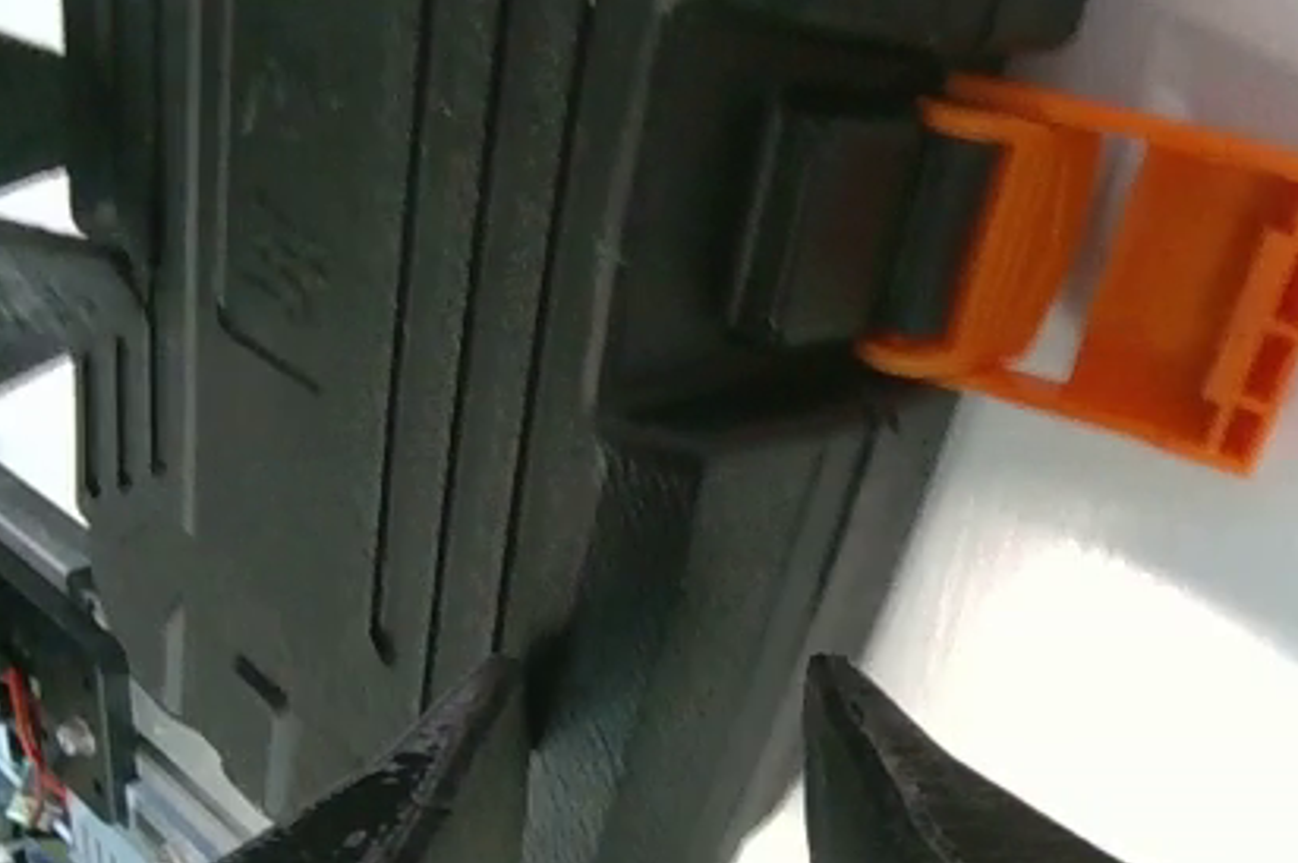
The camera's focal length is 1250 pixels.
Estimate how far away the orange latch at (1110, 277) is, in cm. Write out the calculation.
Real size ≈ 3.4 cm
Opposite edges: (1070, 418), (1156, 118)
Apparent size = √((1156 - 1070)² + (418 - 118)²) = 312 px
Distance = focal length × real size / apparent size = 1250 × 3.4 / 312 = 13.6 cm
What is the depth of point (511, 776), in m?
0.12
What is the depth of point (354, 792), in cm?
10.1
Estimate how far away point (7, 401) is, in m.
0.41
